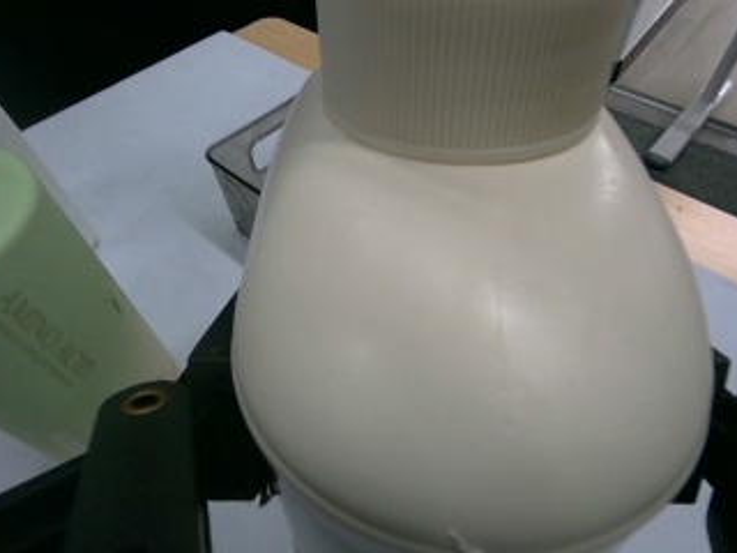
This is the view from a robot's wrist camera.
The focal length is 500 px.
the green bottle @ <3, 312> z distance from camera (millimetres): 171
closer to viewer the cream bottle @ <475, 335> vs the tray @ <249, 173>: cream bottle
the surface at <31, 408> depth estimate (millimetres): 206
est. distance the tray @ <249, 173> to the cream bottle @ <475, 335> (millimetres): 303
the surface at <712, 44> depth (from camera) (millimetres): 1691
